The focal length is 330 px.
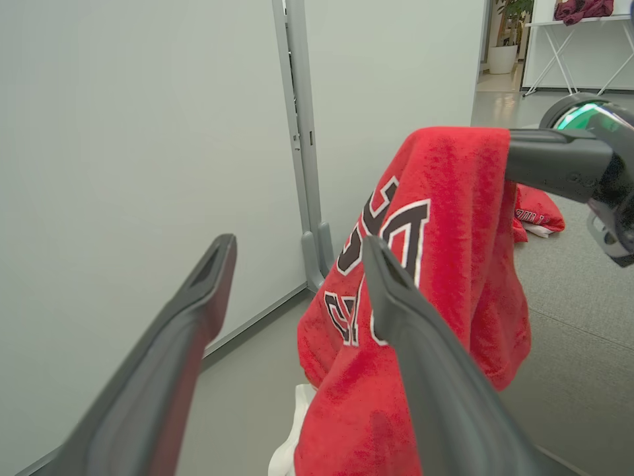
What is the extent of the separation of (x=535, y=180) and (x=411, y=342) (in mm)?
134

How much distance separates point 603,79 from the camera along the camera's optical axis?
3.25 metres

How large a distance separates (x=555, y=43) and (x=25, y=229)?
460.6 cm

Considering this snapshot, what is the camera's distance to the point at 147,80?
0.50 m

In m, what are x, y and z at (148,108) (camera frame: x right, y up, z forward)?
(-0.283, 0.220, 0.513)

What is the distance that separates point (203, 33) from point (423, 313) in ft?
2.10

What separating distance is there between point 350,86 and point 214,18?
0.40 meters

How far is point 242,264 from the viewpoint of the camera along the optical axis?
0.76m

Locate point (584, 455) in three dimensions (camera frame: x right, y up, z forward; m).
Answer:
(0.367, -0.298, 0.457)

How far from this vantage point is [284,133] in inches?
29.33

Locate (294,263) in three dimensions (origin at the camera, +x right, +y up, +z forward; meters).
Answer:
(-0.062, -0.070, 0.898)

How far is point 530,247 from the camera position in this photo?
540 millimetres

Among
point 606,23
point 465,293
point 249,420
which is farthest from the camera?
point 606,23

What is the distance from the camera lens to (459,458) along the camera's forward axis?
0.06 meters

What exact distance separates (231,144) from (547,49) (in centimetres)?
427.5

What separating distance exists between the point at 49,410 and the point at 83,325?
6.77 inches

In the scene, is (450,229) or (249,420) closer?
(450,229)

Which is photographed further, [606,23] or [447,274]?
[606,23]

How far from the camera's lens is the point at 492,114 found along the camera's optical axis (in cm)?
328.7

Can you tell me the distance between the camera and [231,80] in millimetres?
608

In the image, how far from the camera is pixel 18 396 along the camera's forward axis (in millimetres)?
492

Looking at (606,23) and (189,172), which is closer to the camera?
(189,172)

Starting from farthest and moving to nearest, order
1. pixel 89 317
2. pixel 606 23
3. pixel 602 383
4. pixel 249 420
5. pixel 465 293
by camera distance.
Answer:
pixel 606 23
pixel 249 420
pixel 89 317
pixel 602 383
pixel 465 293
